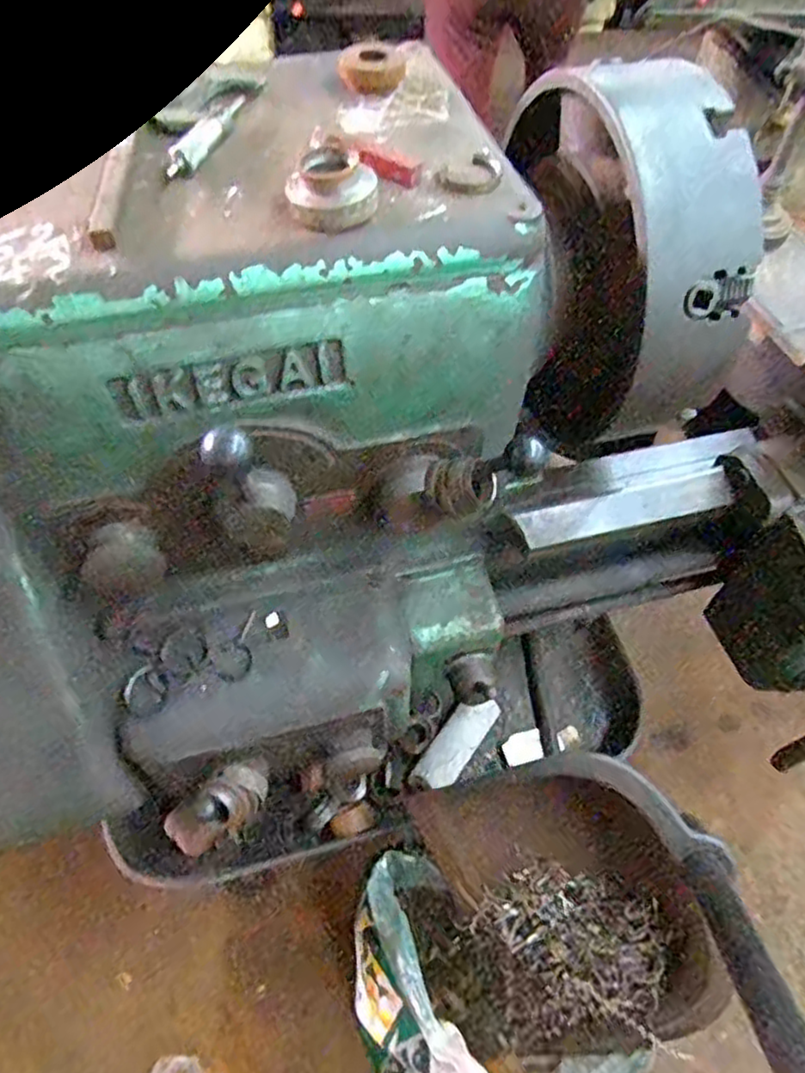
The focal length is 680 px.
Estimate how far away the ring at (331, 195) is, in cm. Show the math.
Edges: (284, 189), (379, 189)
Physical span ≈ 5.9 cm
Apparent span = 379 - 284 = 95 px
Depth = focal length × physical span / apparent span = 680 × 5.9 / 95 = 42.2 cm
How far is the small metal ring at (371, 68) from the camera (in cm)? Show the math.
Edges: (337, 68), (405, 68)
Physical span ≈ 5.3 cm
Apparent span = 405 - 337 = 68 px
Depth = focal length × physical span / apparent span = 680 × 5.3 / 68 = 53.0 cm
